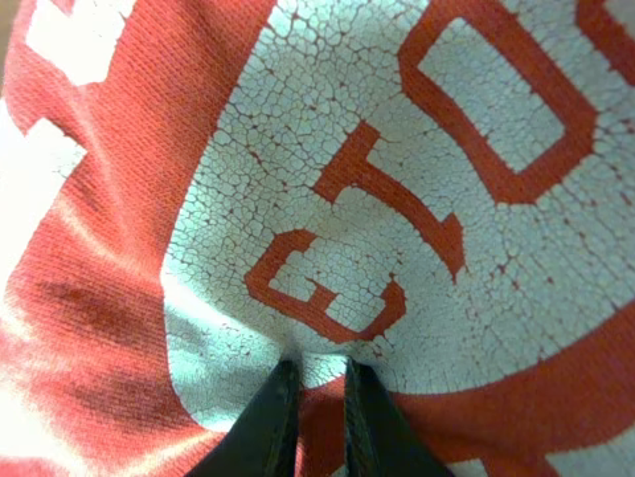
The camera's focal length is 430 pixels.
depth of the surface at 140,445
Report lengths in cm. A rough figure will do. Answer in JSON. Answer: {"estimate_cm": 11}
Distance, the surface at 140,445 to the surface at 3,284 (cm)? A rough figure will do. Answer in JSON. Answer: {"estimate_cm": 5}
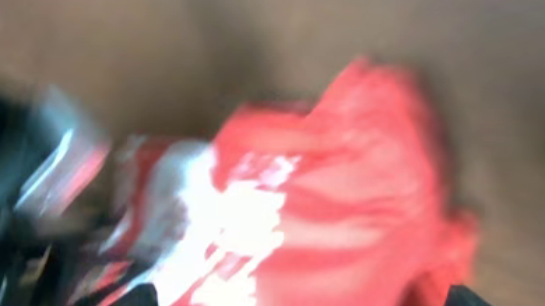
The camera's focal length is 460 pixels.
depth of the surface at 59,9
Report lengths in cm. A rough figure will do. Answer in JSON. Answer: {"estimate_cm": 43}
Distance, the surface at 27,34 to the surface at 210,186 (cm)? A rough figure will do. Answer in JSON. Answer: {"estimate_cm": 27}
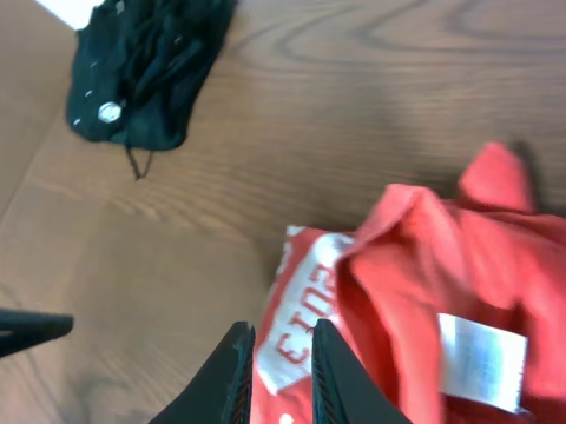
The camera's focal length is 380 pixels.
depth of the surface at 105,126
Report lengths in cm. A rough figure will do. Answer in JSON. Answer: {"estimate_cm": 49}
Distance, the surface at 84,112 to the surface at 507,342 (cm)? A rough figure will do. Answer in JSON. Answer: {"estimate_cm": 53}
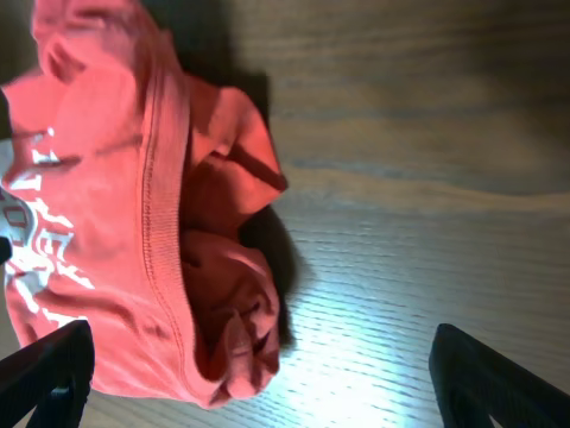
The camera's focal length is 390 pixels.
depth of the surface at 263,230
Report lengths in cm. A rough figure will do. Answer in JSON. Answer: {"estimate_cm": 22}
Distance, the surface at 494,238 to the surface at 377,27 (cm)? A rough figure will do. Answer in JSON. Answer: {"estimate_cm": 11}
